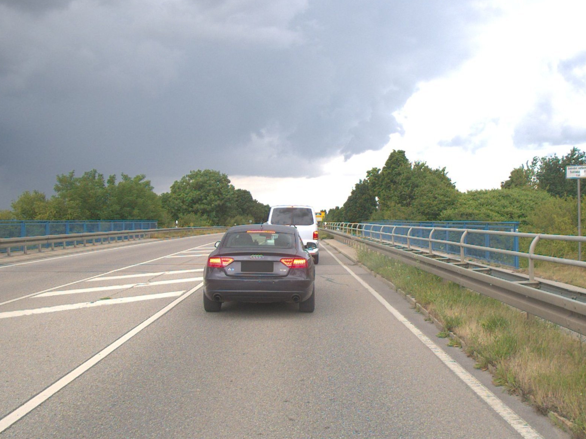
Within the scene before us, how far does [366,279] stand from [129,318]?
7708 millimetres

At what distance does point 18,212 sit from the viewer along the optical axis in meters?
43.3

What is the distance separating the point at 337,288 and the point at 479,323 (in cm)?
598

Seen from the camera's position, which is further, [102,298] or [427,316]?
[102,298]

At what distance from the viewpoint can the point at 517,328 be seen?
22.3 ft

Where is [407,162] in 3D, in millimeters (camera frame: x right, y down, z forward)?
(10485, -5018, 54995)

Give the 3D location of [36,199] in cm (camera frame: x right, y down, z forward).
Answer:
(-1866, -140, 4455)

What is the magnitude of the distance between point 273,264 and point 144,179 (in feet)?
145

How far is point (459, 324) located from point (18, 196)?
1704 inches

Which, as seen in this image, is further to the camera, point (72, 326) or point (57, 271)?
point (57, 271)

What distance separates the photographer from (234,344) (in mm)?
7386

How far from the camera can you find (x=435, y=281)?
11626 mm

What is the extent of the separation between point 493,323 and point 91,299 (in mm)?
7485

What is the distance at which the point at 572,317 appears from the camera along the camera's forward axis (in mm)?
5799

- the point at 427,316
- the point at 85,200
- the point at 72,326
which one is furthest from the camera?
the point at 85,200

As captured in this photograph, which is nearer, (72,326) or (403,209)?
(72,326)

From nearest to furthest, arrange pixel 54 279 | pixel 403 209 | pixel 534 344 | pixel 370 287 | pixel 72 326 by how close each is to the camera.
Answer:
1. pixel 534 344
2. pixel 72 326
3. pixel 370 287
4. pixel 54 279
5. pixel 403 209

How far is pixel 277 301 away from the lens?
9113mm

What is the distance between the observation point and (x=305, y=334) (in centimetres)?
799

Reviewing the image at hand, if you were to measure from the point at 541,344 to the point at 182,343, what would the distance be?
4.17m

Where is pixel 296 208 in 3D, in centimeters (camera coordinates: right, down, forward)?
(12, -37, 2042)

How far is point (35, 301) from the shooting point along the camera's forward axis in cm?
1117

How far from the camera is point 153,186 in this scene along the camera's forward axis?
5154 centimetres
